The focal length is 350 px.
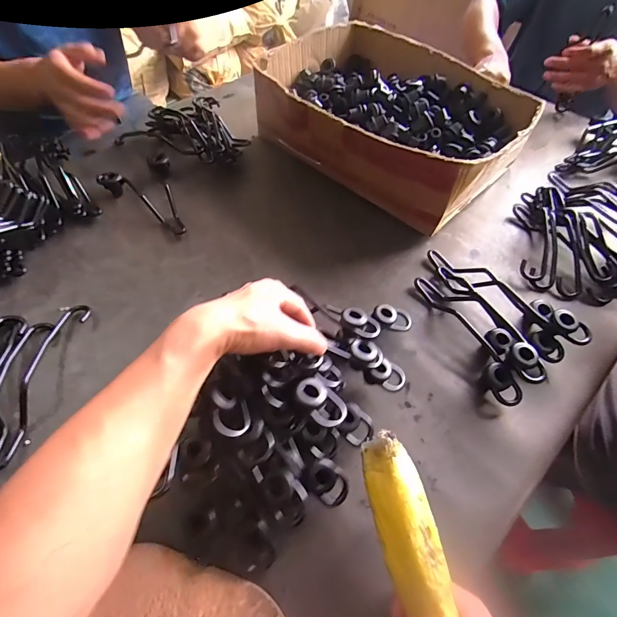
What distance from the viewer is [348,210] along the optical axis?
23.72 inches

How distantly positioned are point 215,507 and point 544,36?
4.431 feet

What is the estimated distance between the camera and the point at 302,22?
1878 millimetres

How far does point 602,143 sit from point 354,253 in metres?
0.51

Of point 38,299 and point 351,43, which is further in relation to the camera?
point 351,43

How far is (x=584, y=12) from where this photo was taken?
0.87m

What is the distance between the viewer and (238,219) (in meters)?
0.60

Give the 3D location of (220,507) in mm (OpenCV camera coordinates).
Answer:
(-82, 186, 327)

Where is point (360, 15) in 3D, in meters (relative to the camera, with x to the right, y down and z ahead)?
(0.290, -1.632, 1.948)

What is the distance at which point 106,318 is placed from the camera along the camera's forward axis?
1.547 feet

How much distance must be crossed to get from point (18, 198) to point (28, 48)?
1.384 ft

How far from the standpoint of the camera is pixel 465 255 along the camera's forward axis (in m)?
0.56

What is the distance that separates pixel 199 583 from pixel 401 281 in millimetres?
424

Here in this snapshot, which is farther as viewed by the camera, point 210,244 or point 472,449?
point 210,244

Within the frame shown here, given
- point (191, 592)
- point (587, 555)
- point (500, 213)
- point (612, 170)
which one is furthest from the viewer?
point (587, 555)

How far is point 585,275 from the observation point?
0.51 m

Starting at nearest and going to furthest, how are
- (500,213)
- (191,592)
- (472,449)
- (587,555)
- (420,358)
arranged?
(191,592)
(472,449)
(420,358)
(500,213)
(587,555)

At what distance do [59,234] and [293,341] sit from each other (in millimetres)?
458

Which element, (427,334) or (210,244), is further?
(210,244)

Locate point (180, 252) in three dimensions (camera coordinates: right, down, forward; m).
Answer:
(-0.198, -0.087, 0.538)

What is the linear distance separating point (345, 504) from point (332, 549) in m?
0.04

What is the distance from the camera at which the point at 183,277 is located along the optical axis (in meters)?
0.51

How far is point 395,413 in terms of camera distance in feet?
1.37
